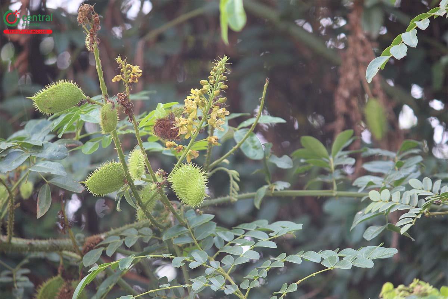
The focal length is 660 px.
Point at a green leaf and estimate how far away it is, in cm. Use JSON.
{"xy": [262, 121], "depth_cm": 90.0}
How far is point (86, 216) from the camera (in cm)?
135.3
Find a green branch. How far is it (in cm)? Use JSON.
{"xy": [289, 194], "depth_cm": 92.3}
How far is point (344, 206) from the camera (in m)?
1.153
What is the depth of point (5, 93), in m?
1.374
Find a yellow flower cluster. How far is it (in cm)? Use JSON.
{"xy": [205, 103], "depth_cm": 74.0}
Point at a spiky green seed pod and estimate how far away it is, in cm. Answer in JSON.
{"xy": [58, 97], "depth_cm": 76.2}
